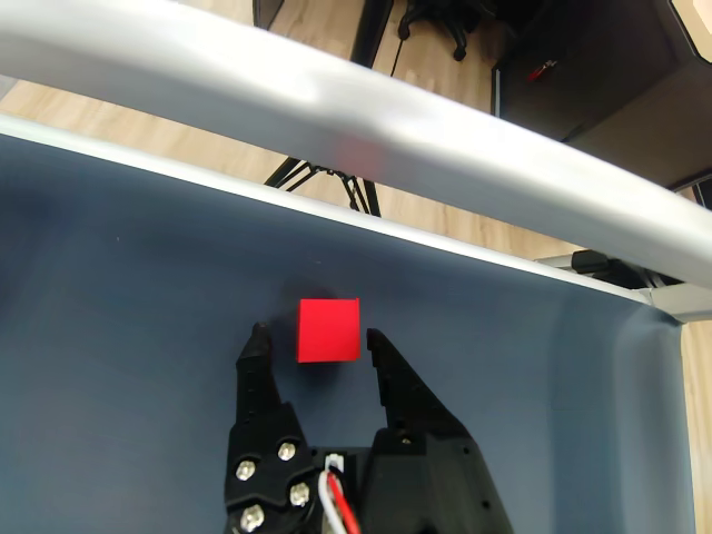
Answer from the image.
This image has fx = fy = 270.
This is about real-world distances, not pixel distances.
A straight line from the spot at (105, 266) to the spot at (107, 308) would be 0.9 inches long.
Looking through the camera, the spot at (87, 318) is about 5.2 inches away.
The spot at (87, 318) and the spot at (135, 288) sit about 0.9 inches from each other.
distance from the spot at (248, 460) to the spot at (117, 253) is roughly 5.1 inches
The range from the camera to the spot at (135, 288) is 5.5 inches.
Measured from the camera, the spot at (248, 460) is 3.0 inches away.
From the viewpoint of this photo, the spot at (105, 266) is 5.5 inches away.
